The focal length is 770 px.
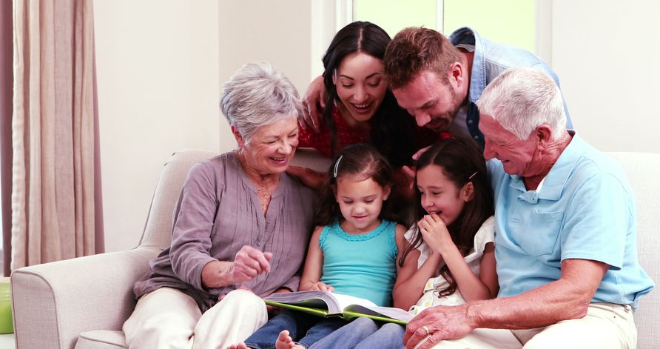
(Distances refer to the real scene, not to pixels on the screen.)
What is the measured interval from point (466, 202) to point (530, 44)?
1598 mm

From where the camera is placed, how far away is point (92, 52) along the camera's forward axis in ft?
11.0

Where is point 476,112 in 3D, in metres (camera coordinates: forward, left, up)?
(2.22, -0.42, 0.18)

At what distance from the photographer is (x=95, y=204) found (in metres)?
3.42

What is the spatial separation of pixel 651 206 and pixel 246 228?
46.2 inches

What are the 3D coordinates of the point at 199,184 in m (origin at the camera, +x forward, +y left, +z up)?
(2.31, 0.39, -0.03)

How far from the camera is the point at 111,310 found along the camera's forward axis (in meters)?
2.22

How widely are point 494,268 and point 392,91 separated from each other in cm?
56

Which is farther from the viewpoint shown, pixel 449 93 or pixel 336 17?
pixel 336 17

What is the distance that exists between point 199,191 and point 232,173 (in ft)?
0.42

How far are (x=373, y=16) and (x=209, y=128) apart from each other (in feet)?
3.51

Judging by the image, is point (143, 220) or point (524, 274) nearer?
point (524, 274)

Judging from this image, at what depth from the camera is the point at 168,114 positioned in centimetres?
393

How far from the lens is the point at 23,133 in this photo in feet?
10.3

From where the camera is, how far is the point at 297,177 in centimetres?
251

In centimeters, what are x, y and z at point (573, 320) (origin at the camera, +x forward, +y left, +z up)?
(173, -55, -33)

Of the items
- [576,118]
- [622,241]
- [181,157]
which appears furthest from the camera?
[576,118]

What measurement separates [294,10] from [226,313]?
220cm

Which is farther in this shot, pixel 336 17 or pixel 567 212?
pixel 336 17

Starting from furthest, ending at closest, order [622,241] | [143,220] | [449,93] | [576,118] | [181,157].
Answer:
[143,220] > [576,118] > [181,157] > [449,93] > [622,241]

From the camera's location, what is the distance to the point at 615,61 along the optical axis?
10.3 feet

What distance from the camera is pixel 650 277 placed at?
2.07 meters

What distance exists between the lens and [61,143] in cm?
326
